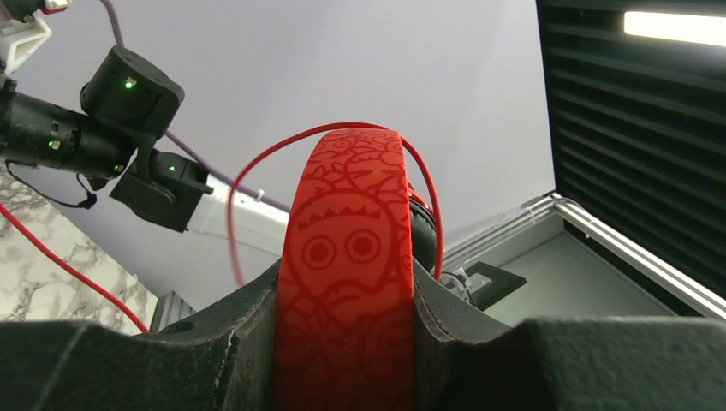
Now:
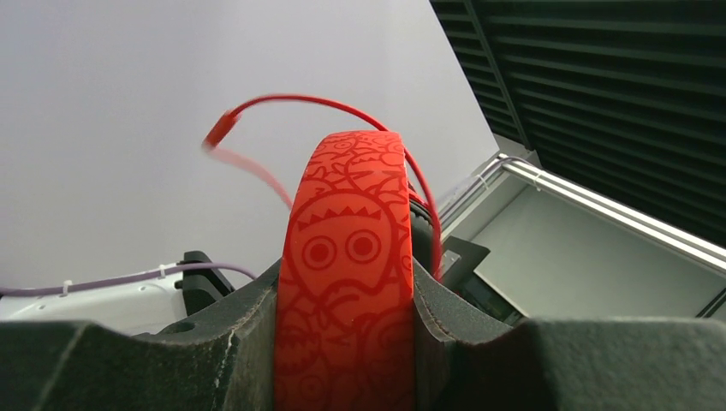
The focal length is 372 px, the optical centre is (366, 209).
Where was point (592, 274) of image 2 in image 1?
hidden
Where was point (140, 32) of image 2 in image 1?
out of view
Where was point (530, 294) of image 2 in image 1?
hidden
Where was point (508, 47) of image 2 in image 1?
[563, 103]
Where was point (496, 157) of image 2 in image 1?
[549, 196]
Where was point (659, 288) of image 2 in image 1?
hidden
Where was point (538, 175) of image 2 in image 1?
[590, 221]
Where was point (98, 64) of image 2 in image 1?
out of view
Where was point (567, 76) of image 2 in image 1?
[614, 145]
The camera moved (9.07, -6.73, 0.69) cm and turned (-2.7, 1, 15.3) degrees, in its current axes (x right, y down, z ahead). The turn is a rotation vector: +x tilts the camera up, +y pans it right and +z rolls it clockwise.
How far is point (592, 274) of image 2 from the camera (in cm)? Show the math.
Match in image 1: hidden, so can't triangulate
Depth: about 266.7 cm
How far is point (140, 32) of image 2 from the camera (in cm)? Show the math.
Match in image 1: out of view, so can't triangulate
Depth: about 55.2 cm
